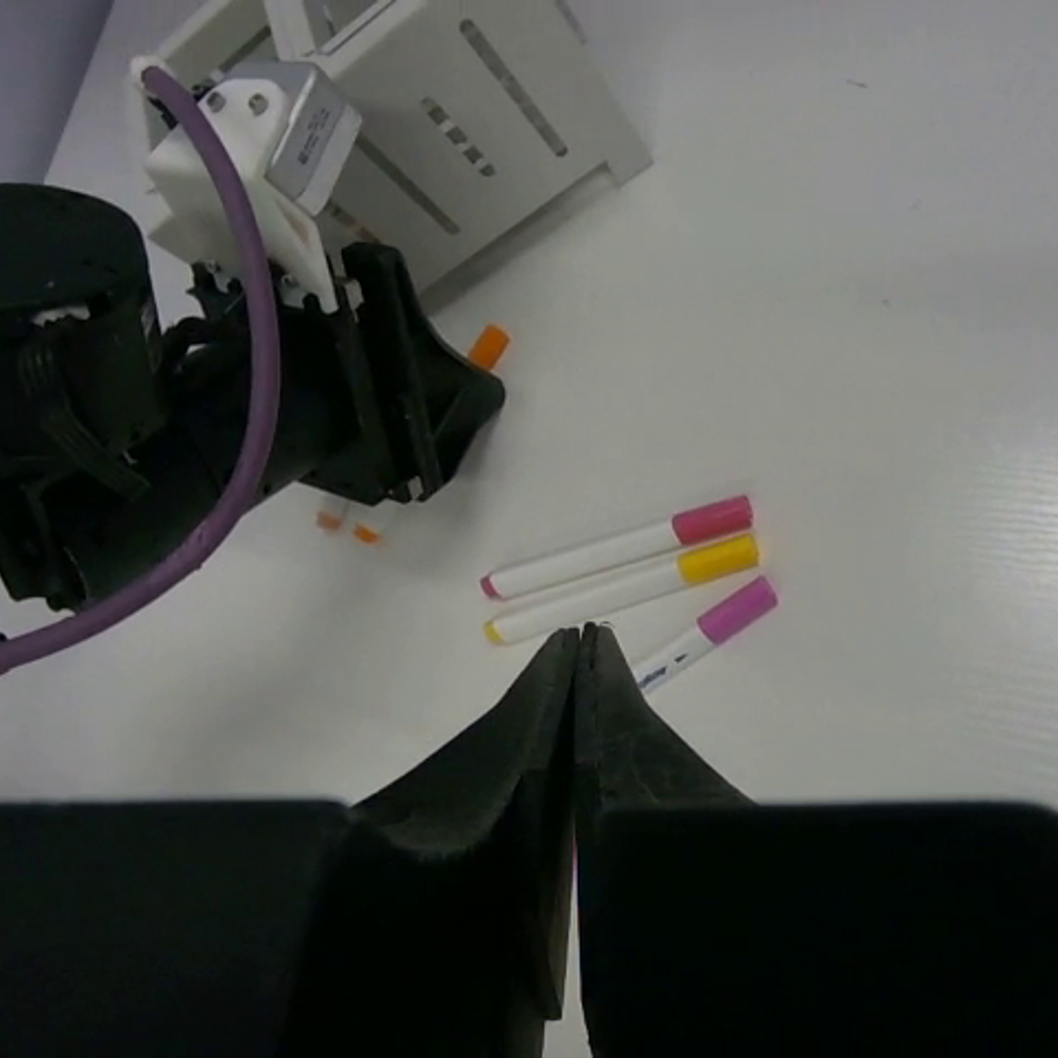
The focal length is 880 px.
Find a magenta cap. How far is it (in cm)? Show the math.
Location: (748, 605)
Endpoints: (706, 633), (773, 587)
Apparent span = √((773 − 706)² + (633 − 587)²) = 81 px
True span ≈ 3.0 cm
Distance from the camera = focal length × true span / apparent span = 880 × 3.0 / 81 = 32.6 cm
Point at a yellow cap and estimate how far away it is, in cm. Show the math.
Location: (719, 560)
Endpoints: (681, 573), (756, 547)
Apparent span = √((756 − 681)² + (573 − 547)²) = 79 px
True span ≈ 3.0 cm
Distance from the camera = focal length × true span / apparent span = 880 × 3.0 / 79 = 33.4 cm
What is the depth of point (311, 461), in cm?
31.1
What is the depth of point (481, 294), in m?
0.437
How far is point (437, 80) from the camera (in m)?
0.337
